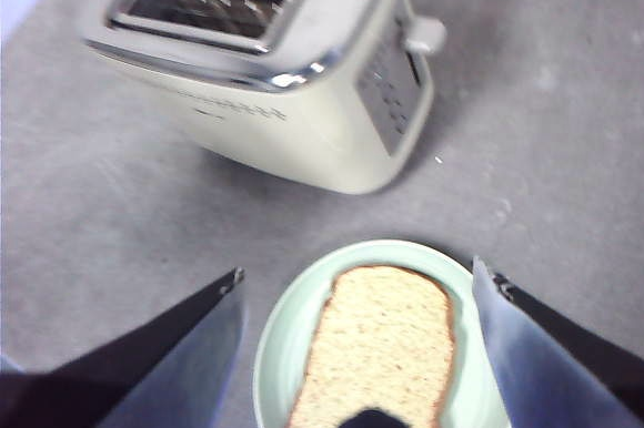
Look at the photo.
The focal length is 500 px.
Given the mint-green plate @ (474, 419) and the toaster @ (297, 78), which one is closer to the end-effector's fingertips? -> the toaster
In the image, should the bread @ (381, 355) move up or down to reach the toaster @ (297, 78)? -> up
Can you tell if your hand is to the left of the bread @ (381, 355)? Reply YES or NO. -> YES
